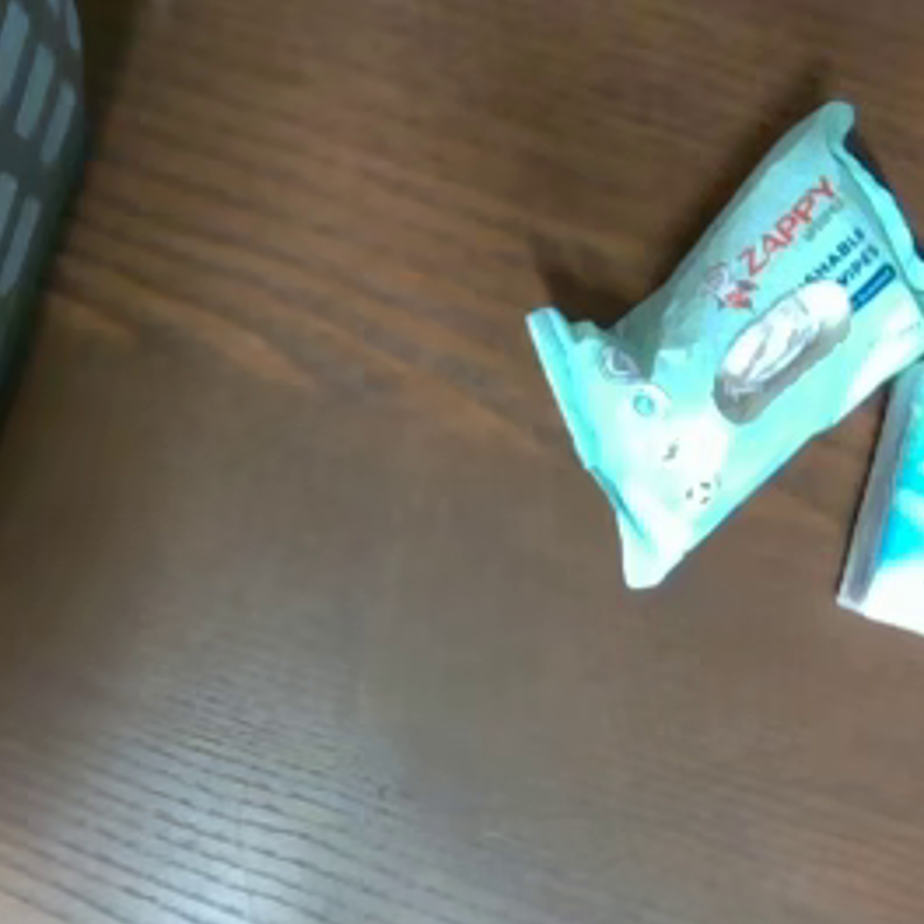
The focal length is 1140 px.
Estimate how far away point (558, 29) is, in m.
0.336
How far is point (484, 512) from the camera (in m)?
0.342
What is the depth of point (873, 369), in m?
0.307
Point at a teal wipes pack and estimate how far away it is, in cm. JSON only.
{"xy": [803, 306], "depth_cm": 29.6}
